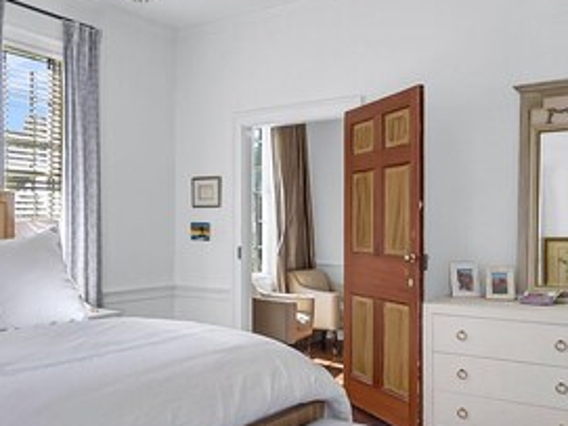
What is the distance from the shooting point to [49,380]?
184cm

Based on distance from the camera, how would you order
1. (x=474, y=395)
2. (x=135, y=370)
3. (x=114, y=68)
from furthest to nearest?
(x=114, y=68) → (x=474, y=395) → (x=135, y=370)

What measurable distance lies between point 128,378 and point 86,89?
3054 millimetres

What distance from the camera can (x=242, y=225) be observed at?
16.8 feet

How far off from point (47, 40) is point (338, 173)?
13.0 ft

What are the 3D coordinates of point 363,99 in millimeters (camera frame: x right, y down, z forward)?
(517, -786, 4653)

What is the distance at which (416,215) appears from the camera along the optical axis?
387 centimetres

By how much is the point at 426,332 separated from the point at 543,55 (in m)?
1.75

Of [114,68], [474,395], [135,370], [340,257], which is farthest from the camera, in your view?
[340,257]

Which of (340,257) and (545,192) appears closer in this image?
(545,192)

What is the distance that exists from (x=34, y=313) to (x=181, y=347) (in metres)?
0.90

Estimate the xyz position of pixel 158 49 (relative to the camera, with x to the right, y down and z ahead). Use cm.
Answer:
(-107, -137, 530)

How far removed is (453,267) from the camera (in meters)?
4.20

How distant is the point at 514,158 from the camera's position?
164 inches

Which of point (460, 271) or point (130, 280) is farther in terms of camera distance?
point (130, 280)

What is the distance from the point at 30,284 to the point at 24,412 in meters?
1.42

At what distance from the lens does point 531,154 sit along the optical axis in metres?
4.07

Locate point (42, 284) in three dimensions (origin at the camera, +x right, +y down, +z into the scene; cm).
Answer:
(-117, 35, 297)

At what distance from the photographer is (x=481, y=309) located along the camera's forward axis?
3.79 meters

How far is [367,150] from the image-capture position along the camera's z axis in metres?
4.46

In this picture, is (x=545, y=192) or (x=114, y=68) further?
(x=114, y=68)

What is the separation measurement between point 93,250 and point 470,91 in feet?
8.86

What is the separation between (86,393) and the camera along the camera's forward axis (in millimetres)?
1775
